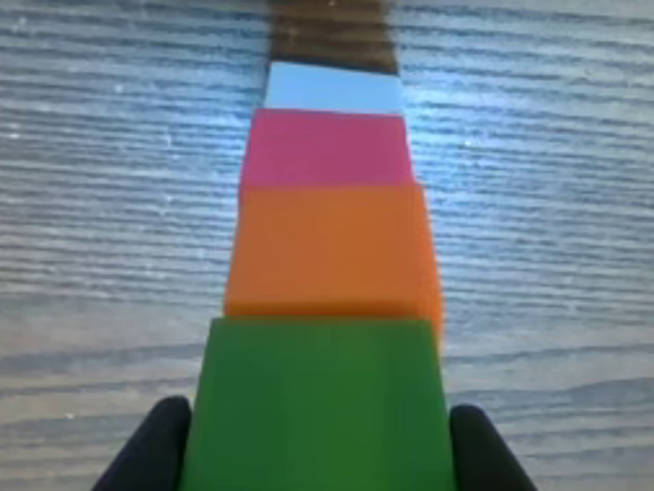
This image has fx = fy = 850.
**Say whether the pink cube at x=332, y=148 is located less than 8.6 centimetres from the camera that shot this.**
no

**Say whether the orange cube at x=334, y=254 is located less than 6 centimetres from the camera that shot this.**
no

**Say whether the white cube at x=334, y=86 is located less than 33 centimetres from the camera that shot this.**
yes

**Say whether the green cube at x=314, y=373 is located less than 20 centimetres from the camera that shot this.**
yes

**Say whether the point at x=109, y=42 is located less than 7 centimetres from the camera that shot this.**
no

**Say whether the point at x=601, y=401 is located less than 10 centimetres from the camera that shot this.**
no

